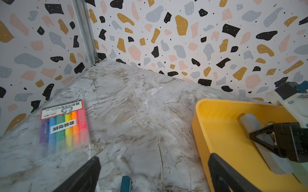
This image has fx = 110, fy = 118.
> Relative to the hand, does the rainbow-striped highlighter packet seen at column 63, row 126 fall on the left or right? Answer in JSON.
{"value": "left"}
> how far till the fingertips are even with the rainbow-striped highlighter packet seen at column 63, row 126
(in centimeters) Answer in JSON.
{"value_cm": 14}
